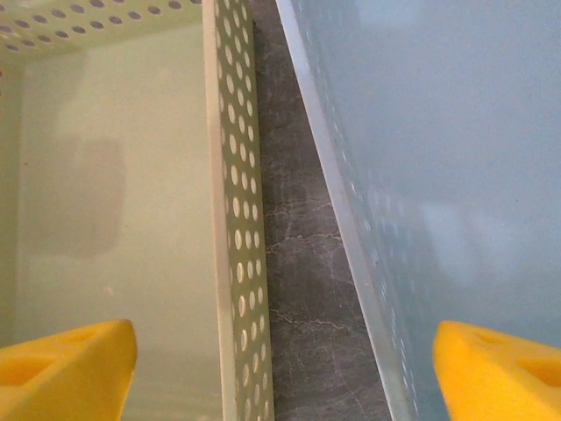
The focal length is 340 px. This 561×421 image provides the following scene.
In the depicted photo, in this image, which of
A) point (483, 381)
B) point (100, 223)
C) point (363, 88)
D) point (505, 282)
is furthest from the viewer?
point (100, 223)

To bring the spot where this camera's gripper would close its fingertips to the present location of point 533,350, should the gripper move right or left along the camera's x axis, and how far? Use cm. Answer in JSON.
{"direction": "right", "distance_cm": 5.3}

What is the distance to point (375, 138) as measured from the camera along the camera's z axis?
0.196 metres

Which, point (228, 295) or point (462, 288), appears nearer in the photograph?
point (228, 295)

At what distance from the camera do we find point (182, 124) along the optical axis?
225mm

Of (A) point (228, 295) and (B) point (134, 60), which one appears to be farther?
(B) point (134, 60)

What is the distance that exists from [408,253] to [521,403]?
129mm

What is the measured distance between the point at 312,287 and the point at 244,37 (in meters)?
0.150

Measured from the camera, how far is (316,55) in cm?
20.9

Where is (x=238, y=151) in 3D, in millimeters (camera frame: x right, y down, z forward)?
(-22, -27, 163)

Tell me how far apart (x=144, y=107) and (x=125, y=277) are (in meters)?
0.116

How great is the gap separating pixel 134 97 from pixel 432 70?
0.192 m

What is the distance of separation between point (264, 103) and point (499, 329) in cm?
18.2

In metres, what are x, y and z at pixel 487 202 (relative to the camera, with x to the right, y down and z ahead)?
(0.106, -0.003, 0.178)

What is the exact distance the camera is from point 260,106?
21.6 centimetres

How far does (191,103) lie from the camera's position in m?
0.224

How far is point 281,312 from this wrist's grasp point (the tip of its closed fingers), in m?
0.112

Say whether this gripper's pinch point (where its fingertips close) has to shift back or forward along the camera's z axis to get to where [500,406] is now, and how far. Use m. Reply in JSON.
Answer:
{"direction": "back", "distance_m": 0.027}

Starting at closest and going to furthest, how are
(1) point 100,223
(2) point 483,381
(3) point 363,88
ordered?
(2) point 483,381 → (3) point 363,88 → (1) point 100,223

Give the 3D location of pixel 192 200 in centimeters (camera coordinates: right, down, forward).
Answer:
(-5.9, -0.5, 21.9)

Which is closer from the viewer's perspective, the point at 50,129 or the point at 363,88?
the point at 363,88

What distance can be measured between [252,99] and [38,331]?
0.220 m

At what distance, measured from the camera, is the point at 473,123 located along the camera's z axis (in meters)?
0.182

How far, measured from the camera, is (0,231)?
241 millimetres

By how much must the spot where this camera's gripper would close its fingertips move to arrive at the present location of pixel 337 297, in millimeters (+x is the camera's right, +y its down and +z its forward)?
(30, 16, 101)

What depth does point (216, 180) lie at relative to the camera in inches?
5.41

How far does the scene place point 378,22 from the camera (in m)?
0.201
